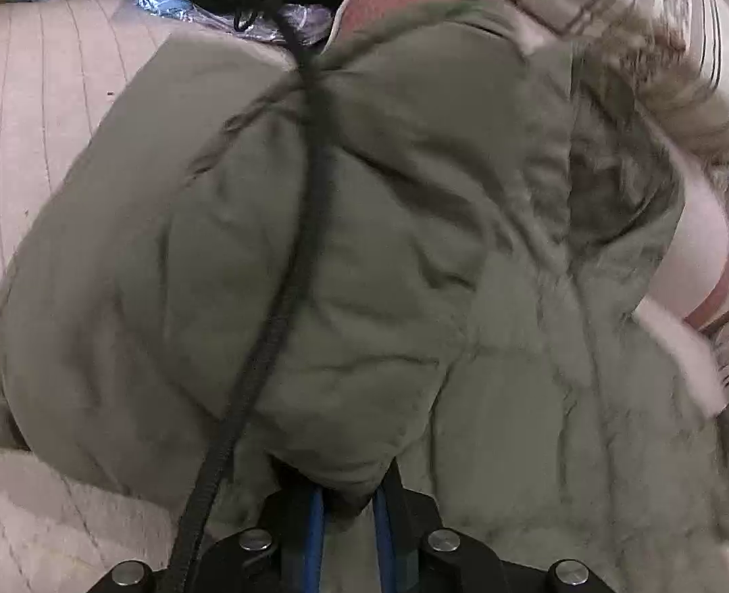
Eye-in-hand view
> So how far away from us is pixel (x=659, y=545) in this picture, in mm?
212
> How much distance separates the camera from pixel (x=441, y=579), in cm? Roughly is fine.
6
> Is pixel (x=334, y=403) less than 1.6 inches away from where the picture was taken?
no
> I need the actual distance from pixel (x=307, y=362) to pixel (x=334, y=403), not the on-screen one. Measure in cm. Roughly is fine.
1
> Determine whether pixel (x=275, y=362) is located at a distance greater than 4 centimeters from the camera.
yes
